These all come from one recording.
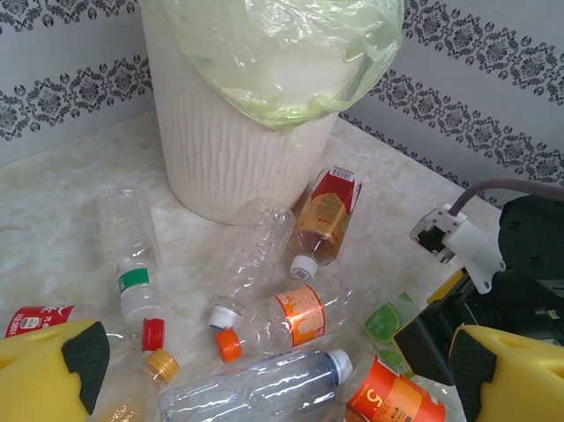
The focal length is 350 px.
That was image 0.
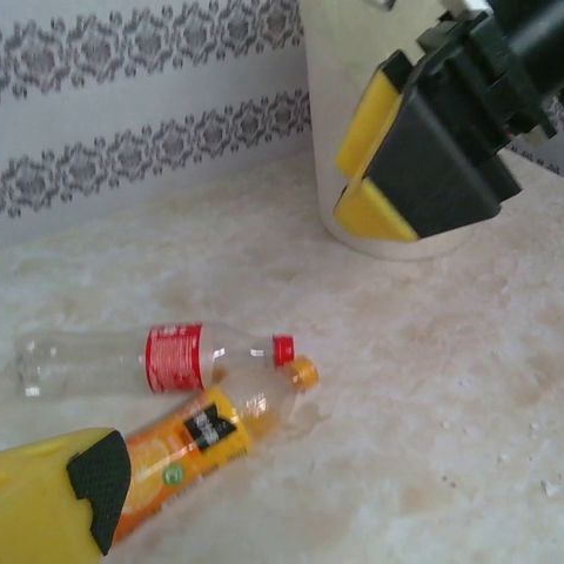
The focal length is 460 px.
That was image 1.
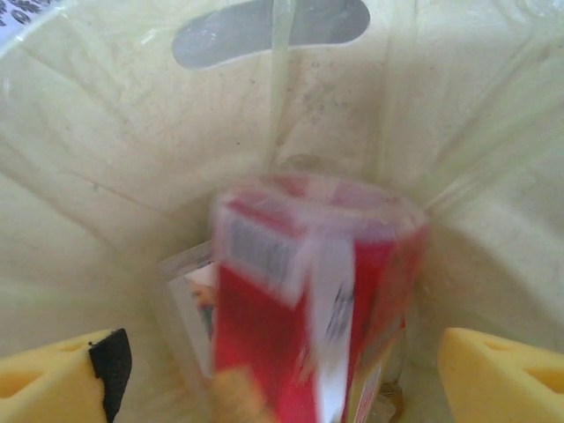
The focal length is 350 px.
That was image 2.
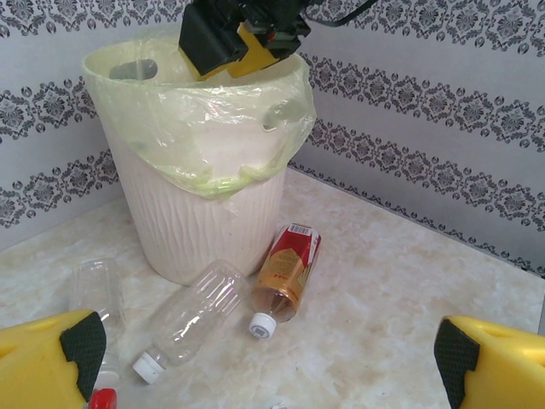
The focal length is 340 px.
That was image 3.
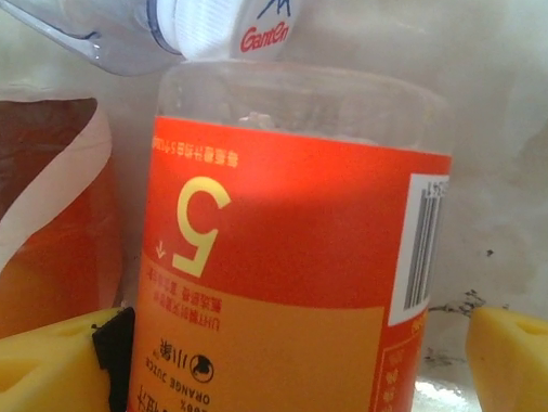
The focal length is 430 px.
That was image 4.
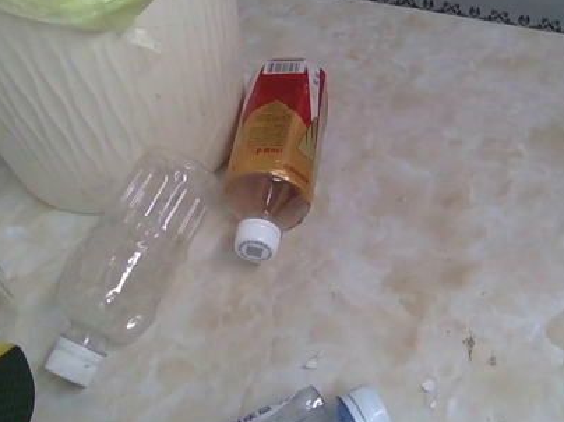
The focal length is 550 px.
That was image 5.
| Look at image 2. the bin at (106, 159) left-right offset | Left: 83 millimetres. |
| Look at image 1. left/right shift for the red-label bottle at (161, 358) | Left: 166 millimetres. |
